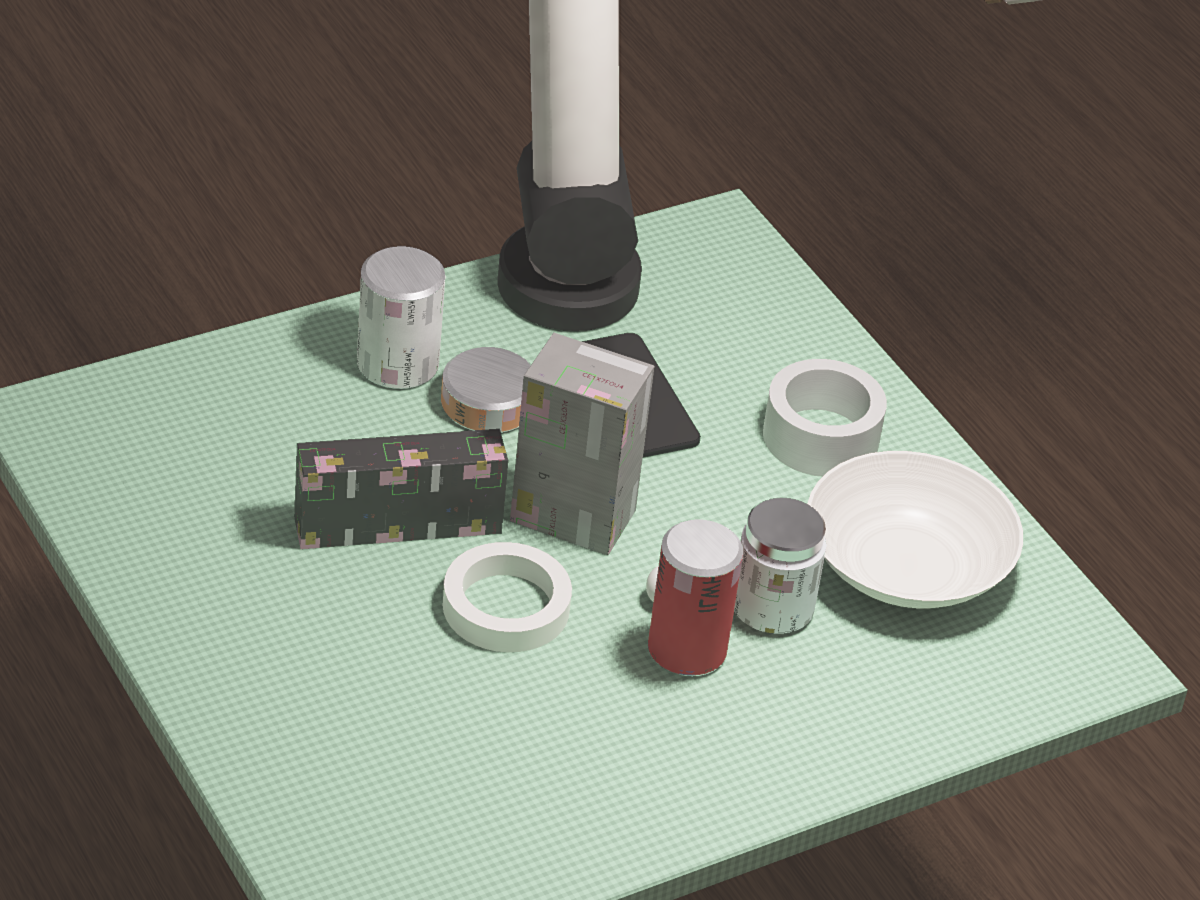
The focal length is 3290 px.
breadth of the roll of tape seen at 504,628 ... 0.10 meters
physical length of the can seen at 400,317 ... 0.13 meters
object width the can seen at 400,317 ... 0.07 meters
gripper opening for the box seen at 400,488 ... 0.09 meters
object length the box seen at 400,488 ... 0.18 meters
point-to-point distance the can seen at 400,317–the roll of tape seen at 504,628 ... 0.34 meters
